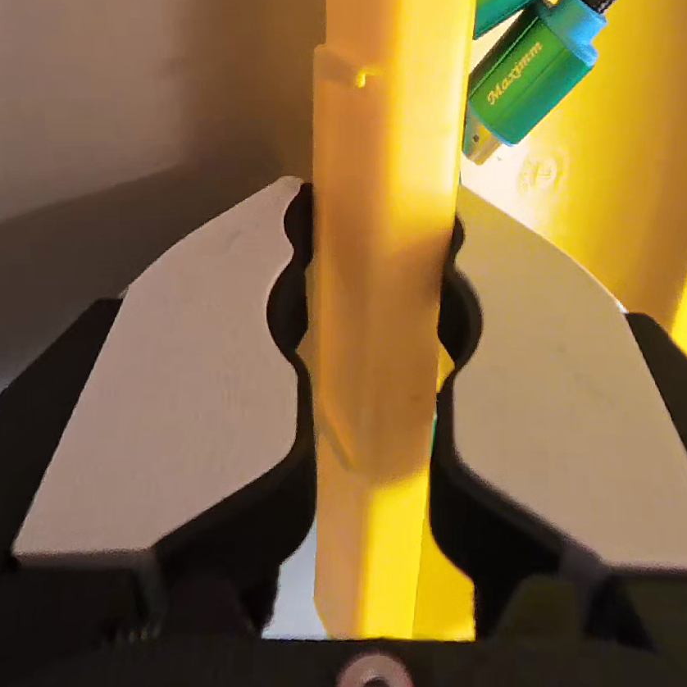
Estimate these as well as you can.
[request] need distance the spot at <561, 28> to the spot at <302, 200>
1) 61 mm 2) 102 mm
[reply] 1)
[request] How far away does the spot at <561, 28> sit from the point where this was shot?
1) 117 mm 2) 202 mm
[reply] 1)
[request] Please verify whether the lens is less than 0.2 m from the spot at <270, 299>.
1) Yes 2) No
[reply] 1)
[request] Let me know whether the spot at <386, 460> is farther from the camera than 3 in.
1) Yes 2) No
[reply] 1)
